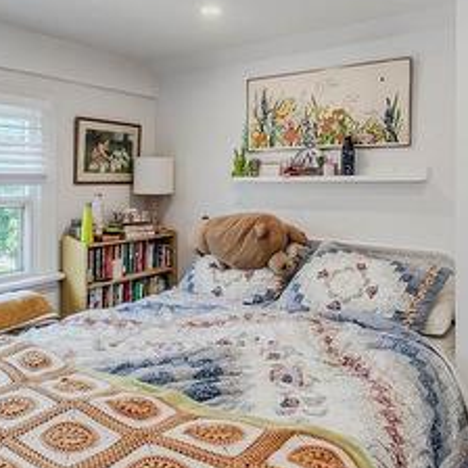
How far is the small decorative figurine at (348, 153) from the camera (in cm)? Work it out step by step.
Edges: (348, 135), (347, 176)
Real size ≈ 22.8 cm
Size in pixels = √((348 - 347)² + (176 - 135)²) = 41 px
Focal length ≈ 550 px
Distance from the camera = focal length × real size / size in pixels = 550 × 22.8 / 41 = 305.9 cm
